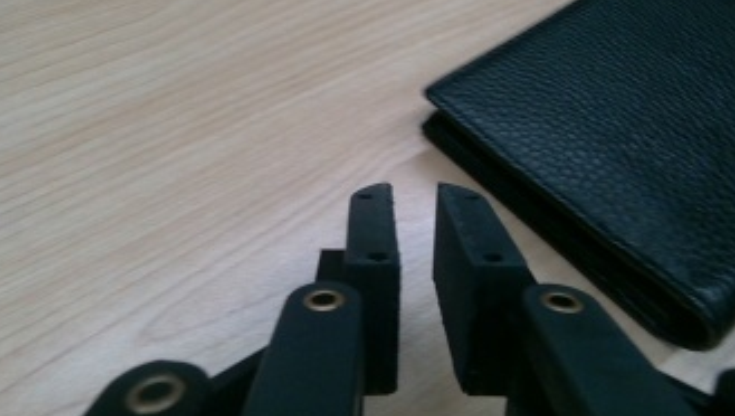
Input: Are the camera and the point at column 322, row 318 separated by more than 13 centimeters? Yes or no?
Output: no
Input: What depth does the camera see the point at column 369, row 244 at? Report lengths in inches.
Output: 3.2 inches, roughly.
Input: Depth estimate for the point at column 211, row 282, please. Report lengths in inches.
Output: Estimated at 4.9 inches.
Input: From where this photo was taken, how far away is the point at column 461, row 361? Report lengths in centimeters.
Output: Roughly 8.3 centimeters from the viewpoint.
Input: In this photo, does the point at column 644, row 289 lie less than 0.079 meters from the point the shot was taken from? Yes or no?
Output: no
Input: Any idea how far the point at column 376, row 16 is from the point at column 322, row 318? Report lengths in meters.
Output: Approximately 0.151 meters.
